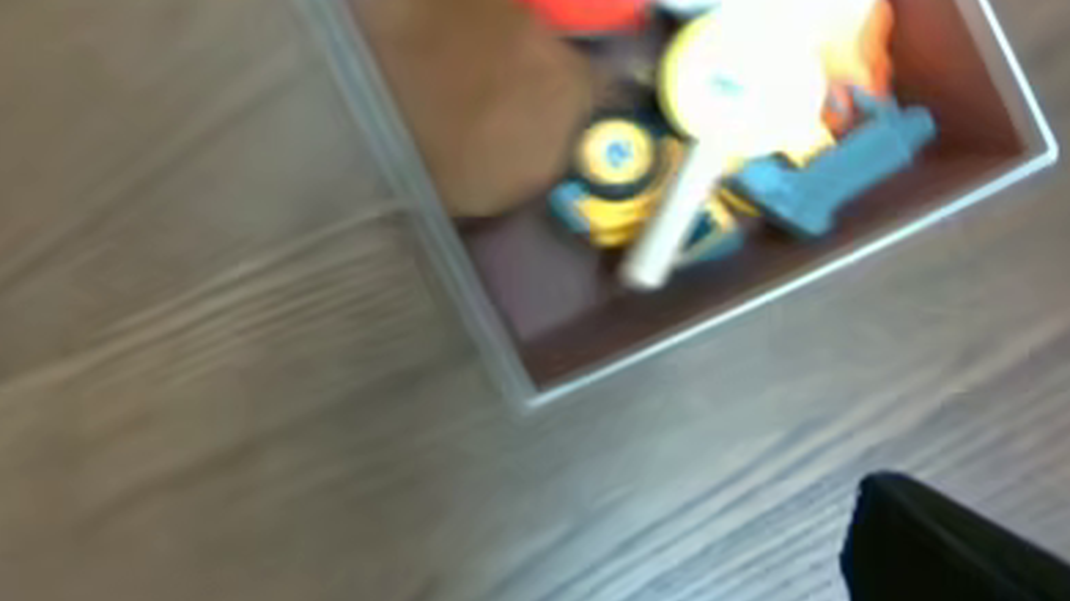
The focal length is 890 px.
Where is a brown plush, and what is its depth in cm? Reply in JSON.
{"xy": [489, 78], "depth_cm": 30.5}
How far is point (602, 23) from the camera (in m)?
0.305
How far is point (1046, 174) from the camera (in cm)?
36.3
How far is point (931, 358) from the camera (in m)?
0.373
